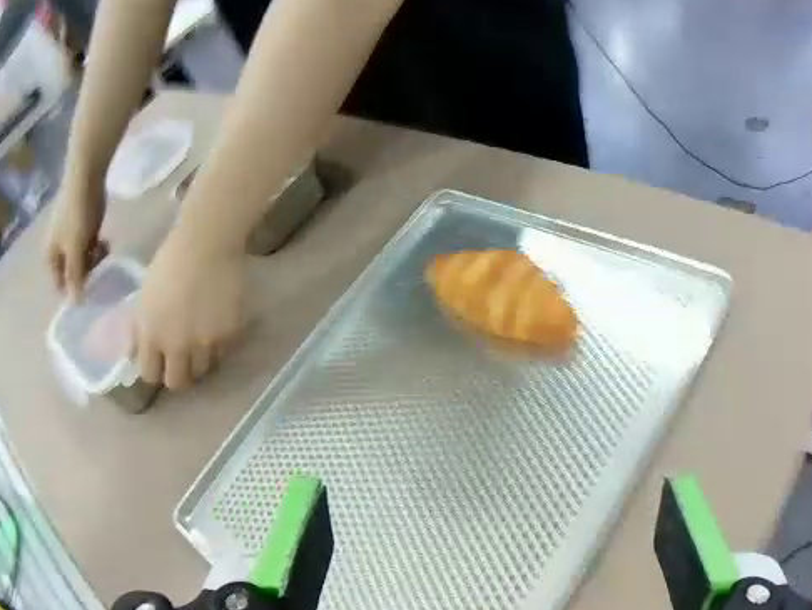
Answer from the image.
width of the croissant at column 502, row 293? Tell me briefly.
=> Close to 2.7 in.
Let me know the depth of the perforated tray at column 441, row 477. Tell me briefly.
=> Roughly 16.8 in.
